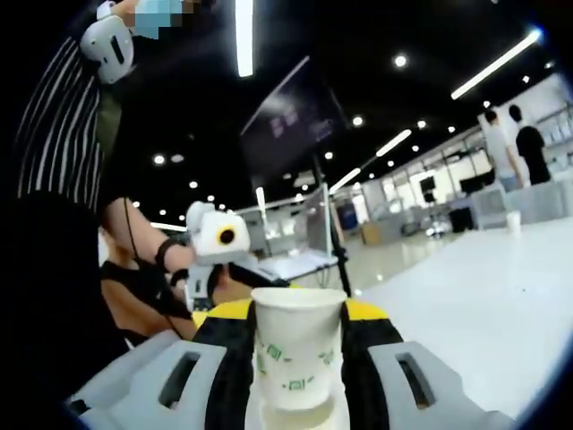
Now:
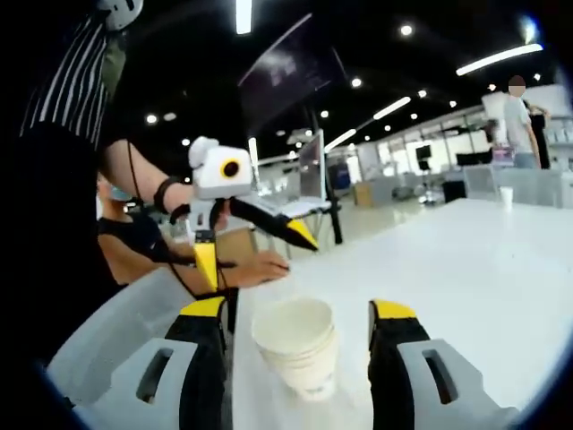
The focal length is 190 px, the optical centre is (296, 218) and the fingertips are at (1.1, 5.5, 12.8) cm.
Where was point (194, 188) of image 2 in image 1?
[193, 253]
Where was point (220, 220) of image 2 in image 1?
[220, 283]
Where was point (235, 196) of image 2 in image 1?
[232, 262]
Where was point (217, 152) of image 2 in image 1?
[213, 218]
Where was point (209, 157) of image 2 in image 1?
[206, 223]
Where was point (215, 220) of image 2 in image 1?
[214, 284]
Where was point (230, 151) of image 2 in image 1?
[226, 217]
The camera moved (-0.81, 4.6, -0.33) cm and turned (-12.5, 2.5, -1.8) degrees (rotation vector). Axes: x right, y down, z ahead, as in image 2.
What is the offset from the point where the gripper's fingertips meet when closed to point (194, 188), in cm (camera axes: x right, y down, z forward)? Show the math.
Same point in image 1: (193, 253)
Lens distortion: too large to triangulate
Depth by eye ~ 23.2 cm
Right of the camera ~ -13.9 cm
Down from the camera ~ -4.0 cm
Offset = (right, down, depth) - fingertips = (-13.9, -4.0, 23.2) - (1.1, 5.5, 12.8) = (-15.0, -9.5, 10.4) cm
If I closed now, would that point be between the fingertips? no
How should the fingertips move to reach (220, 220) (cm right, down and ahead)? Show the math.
Same point in image 1: (220, 283)
Lens distortion: too large to triangulate
Depth by eye ~ 26.7 cm
Right of the camera ~ -11.2 cm
Down from the camera ~ 0.4 cm
Offset = (right, down, depth) - fingertips = (-11.2, 0.4, 26.7) - (1.1, 5.5, 12.8) = (-12.3, -5.1, 13.9) cm
If I closed now, would that point be between the fingertips? no
